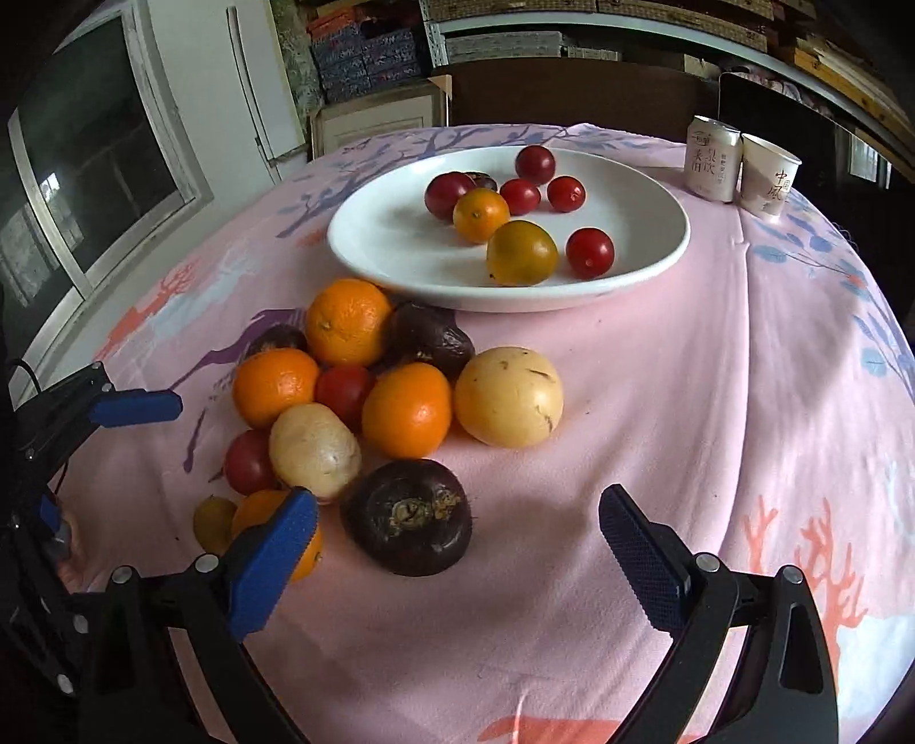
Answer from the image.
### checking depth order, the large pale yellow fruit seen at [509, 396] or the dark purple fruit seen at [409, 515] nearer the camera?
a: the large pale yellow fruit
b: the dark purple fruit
b

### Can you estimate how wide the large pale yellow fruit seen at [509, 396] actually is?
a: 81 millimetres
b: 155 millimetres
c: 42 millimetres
c

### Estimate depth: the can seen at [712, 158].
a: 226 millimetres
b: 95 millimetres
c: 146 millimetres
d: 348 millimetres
a

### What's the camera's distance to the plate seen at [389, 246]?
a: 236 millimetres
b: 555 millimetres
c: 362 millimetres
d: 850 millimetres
a

